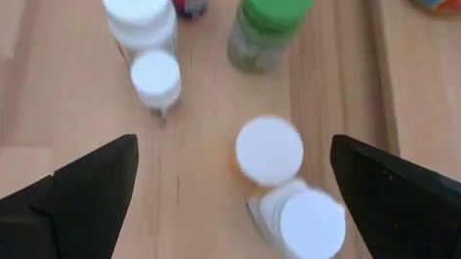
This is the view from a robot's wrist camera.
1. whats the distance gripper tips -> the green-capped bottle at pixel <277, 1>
0.128 m.
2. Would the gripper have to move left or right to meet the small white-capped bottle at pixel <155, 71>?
Left.
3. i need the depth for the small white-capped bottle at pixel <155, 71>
0.215 m.
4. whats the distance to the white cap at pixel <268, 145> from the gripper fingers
0.104 m.
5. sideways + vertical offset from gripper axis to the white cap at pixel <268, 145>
0.028 m right; 0.050 m down.
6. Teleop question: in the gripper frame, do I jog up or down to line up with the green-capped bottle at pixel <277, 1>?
Up.
